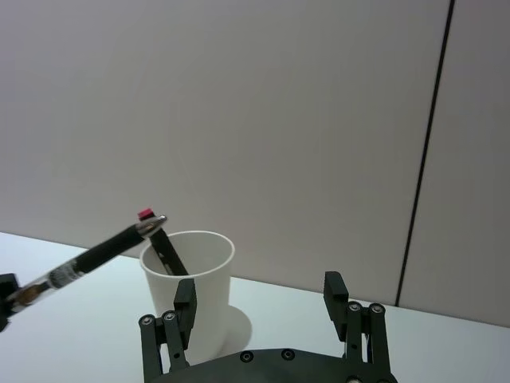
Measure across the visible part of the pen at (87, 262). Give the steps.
Real size ≈ 1.1 cm
Endpoints: (82, 253), (92, 270)
Size in pixels = √((92 - 82)² + (270 - 253)²) = 20 px
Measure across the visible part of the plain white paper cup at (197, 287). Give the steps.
Real size ≈ 12.7 cm
Endpoints: (180, 232), (218, 352)
Size in pixels = √((218 - 180)² + (352 - 232)²) = 126 px
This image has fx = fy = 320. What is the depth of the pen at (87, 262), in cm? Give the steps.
Depth = focal length · real size / size in pixels = 320 · 1.1 / 20 = 17.6 cm
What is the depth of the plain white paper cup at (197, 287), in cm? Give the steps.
Depth = focal length · real size / size in pixels = 320 · 12.7 / 126 = 32.3 cm
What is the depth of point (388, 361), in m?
0.12
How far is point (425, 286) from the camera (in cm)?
36.3
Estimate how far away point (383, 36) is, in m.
0.30
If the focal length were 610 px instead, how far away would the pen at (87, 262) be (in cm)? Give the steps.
Depth = focal length · real size / size in pixels = 610 · 1.1 / 20 = 33.5 cm
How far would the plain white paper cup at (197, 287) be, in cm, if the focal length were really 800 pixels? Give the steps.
Depth = focal length · real size / size in pixels = 800 · 12.7 / 126 = 80.6 cm
